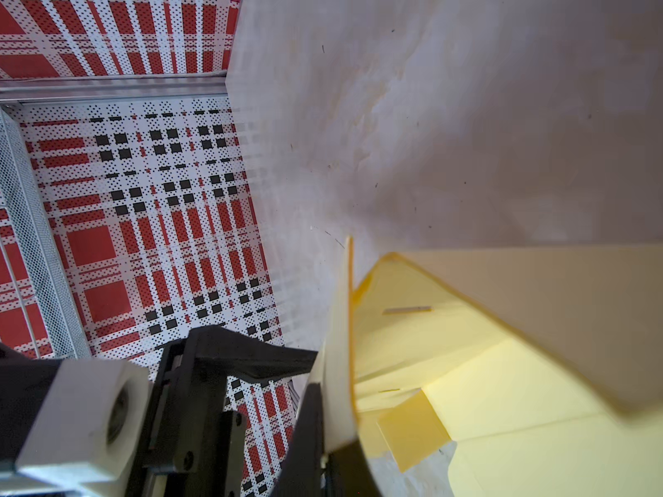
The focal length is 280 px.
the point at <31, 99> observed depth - 48.9 centimeters
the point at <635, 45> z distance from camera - 9.1 centimeters
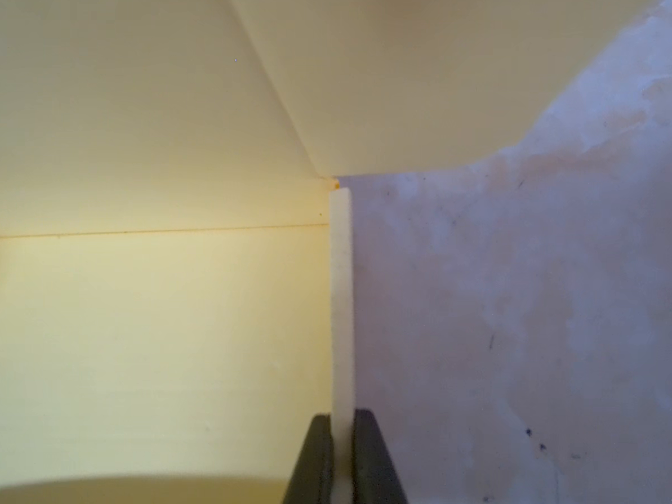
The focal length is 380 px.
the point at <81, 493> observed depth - 13.7 centimeters
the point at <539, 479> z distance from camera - 12.1 centimeters
